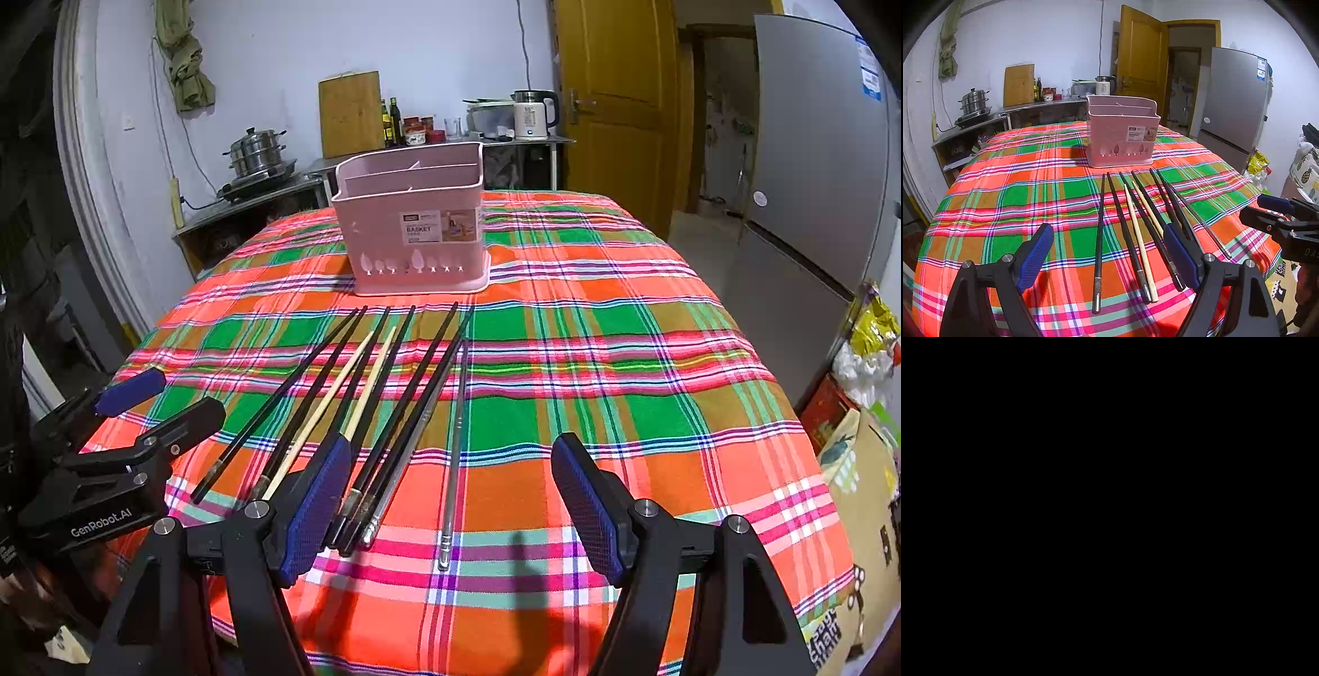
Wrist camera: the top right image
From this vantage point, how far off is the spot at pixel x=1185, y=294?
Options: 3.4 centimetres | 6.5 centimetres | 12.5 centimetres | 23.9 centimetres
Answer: 12.5 centimetres
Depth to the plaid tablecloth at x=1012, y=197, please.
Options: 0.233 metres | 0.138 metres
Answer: 0.233 metres
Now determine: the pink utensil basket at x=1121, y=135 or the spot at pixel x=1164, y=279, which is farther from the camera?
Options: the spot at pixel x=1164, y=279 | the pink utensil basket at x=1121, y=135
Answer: the pink utensil basket at x=1121, y=135
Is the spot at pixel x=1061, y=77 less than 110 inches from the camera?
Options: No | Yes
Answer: Yes
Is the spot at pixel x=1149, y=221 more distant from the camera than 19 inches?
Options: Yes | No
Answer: No
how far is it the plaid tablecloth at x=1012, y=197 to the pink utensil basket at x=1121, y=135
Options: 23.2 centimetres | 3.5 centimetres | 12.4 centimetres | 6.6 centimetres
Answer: 23.2 centimetres
